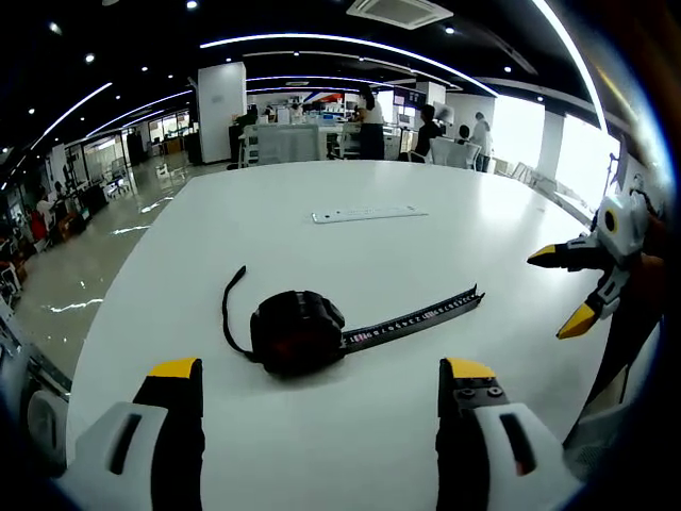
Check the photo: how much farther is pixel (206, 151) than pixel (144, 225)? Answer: ~227.0 cm
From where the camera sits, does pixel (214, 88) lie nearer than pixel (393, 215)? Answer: No
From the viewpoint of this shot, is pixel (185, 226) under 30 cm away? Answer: No
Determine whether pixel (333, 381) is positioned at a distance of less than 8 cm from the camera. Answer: No
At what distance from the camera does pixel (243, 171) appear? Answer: ~83.9 cm
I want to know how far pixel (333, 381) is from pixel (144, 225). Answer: ~326.2 cm
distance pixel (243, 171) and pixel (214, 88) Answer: ~539.6 cm
